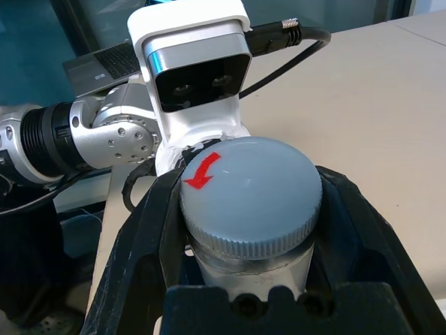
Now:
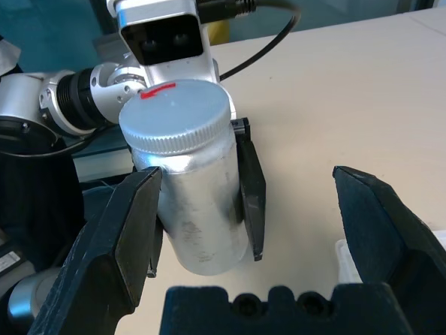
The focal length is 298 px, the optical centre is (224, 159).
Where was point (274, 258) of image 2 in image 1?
hidden
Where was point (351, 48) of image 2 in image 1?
[343, 59]
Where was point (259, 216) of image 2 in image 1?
hidden
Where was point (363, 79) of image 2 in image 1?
[363, 93]
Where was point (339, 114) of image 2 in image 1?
[344, 133]
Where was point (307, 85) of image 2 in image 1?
[304, 101]
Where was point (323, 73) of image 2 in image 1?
[319, 87]
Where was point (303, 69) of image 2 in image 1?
[297, 84]
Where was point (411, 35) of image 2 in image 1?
[401, 44]
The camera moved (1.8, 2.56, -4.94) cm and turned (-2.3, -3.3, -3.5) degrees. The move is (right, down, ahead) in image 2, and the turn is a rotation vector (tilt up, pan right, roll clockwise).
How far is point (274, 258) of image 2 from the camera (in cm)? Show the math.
Same point in image 1: hidden, so can't triangulate
Estimated depth ≈ 27.1 cm
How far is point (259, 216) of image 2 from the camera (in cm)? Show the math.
Same point in image 1: hidden, so can't triangulate
Estimated depth ≈ 16.2 cm
